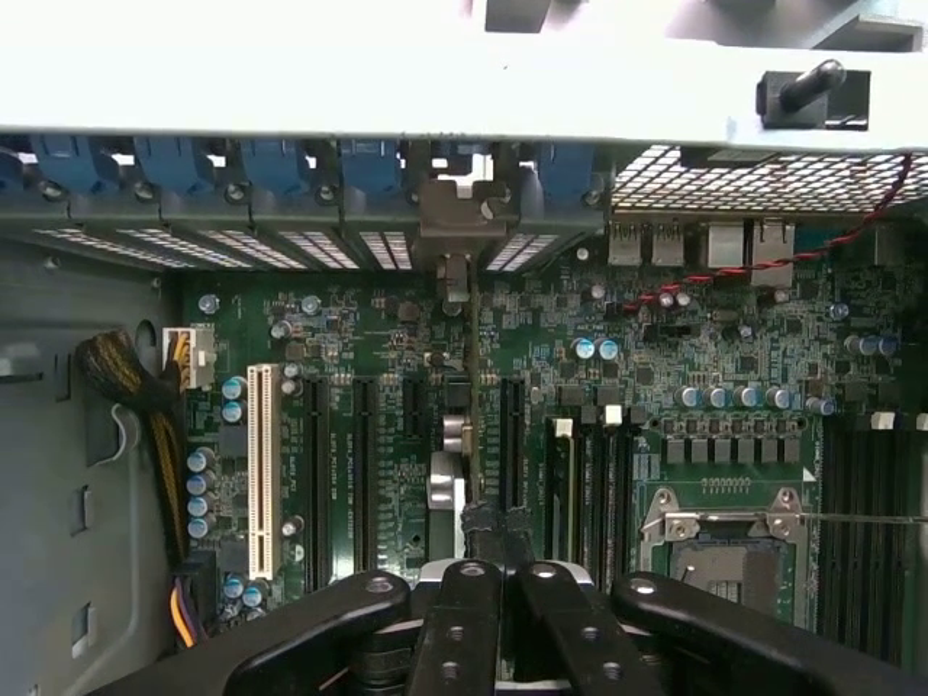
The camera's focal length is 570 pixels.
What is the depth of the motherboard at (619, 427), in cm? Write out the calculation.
Actual span ≈ 28.8 cm
Opposite edges: (187, 427), (879, 428)
Span in the image = sqrt((879 - 187)^2 + (428 - 427)^2) = 692 px
Distance from the camera = focal length * actual span / span in the image = 570 * 28.8 / 692 = 23.7 cm
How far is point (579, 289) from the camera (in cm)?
24.4
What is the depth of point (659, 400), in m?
0.247
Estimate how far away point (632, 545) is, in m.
0.247
